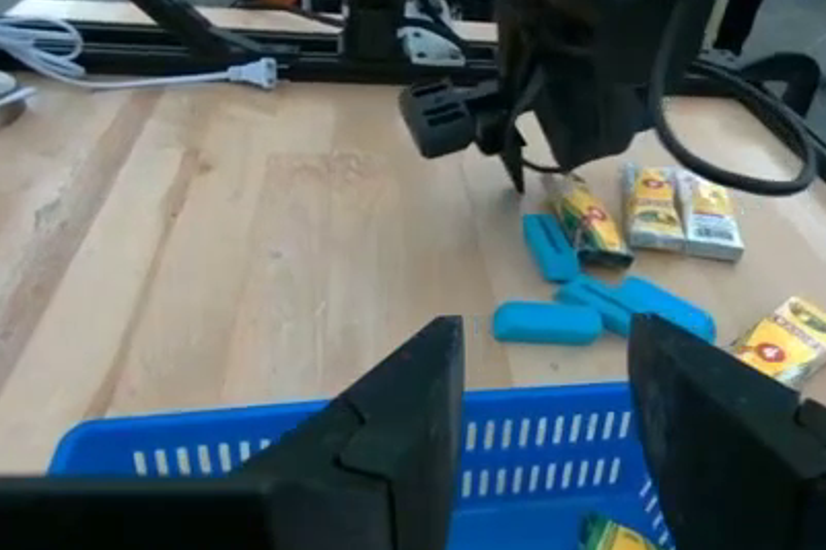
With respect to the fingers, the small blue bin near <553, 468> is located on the right.
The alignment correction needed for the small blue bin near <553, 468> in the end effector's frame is 2.0 cm right and 13.4 cm down.
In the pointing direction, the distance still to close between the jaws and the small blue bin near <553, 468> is 12.5 cm.
